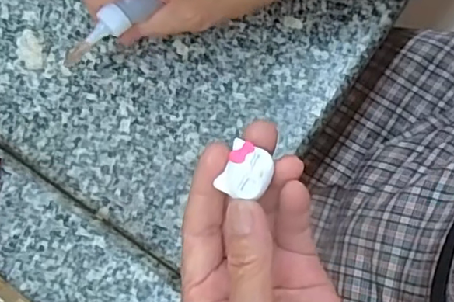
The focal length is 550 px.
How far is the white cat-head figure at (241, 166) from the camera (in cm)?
24.1
